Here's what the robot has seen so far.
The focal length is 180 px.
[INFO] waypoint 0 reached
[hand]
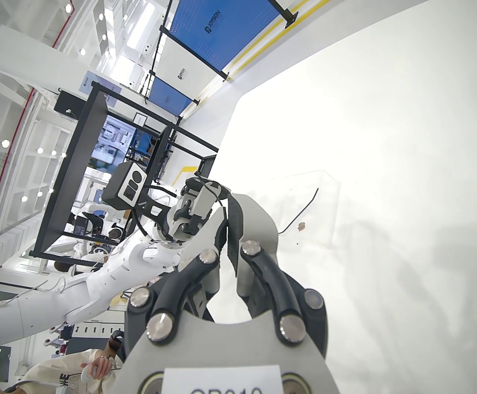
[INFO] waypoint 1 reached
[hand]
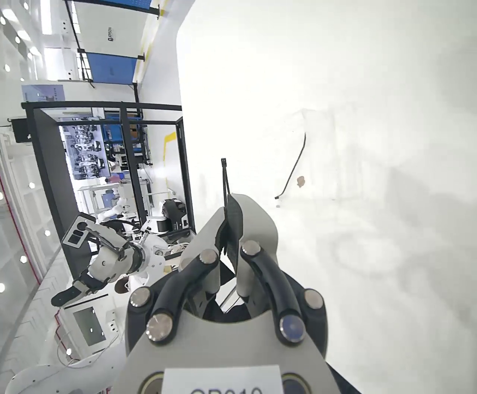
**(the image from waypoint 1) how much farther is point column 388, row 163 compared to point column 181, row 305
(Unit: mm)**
74

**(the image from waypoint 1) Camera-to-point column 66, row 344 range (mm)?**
2668

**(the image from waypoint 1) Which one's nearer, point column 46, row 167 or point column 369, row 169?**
point column 369, row 169

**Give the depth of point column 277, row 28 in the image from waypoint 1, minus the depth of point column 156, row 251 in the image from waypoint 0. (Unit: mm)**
-110

